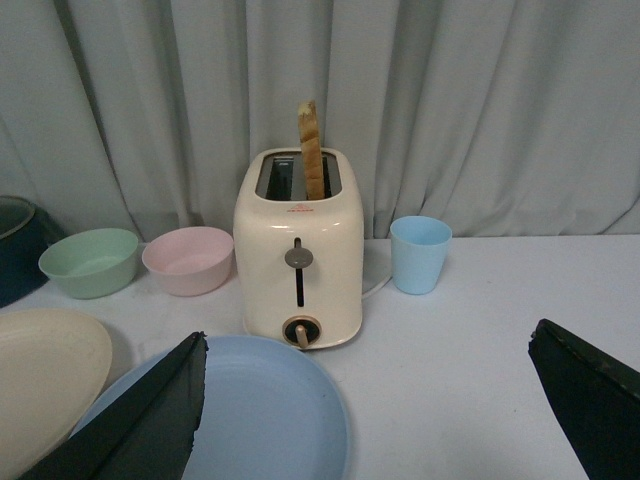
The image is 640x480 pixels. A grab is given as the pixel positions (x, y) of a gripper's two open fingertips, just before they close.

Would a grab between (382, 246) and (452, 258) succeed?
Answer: Yes

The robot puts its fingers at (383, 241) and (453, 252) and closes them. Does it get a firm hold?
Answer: Yes

